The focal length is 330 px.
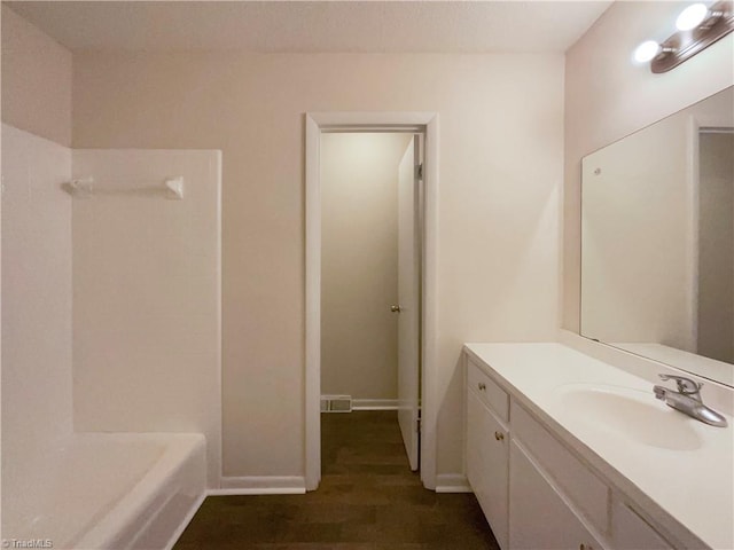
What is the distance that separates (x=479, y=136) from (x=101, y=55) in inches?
82.5

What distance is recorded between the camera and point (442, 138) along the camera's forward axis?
1.80 meters

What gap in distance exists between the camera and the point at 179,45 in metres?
1.74

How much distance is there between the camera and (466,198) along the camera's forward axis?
1811 mm

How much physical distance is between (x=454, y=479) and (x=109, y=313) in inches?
82.8

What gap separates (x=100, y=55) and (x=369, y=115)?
4.89 ft

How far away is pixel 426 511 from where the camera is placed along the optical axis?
5.45 feet

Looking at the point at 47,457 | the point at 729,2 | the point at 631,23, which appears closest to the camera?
the point at 729,2

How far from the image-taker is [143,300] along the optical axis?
5.93ft

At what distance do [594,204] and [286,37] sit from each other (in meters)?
1.74

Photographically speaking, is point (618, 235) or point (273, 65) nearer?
point (618, 235)

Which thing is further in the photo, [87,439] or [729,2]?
[87,439]

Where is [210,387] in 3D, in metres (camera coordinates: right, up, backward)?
(-0.86, -0.62, -1.81)

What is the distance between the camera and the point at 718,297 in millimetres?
1021

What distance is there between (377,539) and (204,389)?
1146 millimetres

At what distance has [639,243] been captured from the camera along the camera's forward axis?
4.36ft

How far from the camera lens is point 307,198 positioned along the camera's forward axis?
1.78 m

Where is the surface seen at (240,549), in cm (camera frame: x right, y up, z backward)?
(-56, -122, -146)

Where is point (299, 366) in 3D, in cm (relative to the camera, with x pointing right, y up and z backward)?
(-37, -50, -182)

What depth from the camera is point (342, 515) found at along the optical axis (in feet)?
5.38

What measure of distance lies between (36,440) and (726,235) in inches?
115

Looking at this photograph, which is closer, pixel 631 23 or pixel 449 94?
pixel 631 23

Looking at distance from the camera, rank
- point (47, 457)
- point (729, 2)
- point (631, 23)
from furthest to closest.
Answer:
point (47, 457), point (631, 23), point (729, 2)
